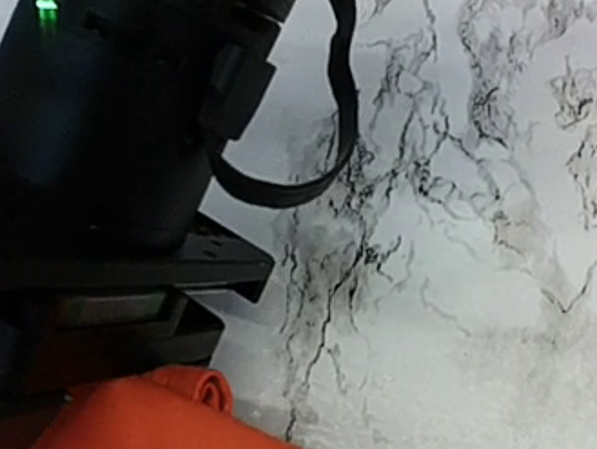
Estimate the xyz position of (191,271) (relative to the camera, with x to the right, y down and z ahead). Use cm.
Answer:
(-2.3, 1.0, 13.0)

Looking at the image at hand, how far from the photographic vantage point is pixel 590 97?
21.6 centimetres

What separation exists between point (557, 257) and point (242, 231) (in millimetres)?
107

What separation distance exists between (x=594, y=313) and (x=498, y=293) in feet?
0.110

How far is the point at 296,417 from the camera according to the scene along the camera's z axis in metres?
0.181

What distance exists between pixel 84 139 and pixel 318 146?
12.1 cm

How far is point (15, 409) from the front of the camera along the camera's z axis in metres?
0.097

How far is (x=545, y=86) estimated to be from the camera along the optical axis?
0.220 m

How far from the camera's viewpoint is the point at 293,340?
7.52 inches

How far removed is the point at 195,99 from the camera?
0.375 ft

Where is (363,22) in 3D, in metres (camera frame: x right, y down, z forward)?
(0.026, -0.083, 0.241)

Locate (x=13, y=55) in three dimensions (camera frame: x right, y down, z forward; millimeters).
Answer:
(-57, -32, 110)

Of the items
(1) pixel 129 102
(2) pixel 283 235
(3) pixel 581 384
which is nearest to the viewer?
(1) pixel 129 102

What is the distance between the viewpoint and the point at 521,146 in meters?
0.211

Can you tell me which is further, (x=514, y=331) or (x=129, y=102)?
(x=514, y=331)

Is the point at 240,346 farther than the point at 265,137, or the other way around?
the point at 265,137

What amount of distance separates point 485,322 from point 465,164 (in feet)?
0.188

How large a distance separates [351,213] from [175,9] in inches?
4.56

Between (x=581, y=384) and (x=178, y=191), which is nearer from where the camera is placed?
(x=178, y=191)

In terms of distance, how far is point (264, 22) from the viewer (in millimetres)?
118

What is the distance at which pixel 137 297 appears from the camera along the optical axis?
118 mm

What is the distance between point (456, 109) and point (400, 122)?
0.022 m

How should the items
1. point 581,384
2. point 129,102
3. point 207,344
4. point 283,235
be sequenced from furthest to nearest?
point 283,235 > point 581,384 > point 207,344 > point 129,102
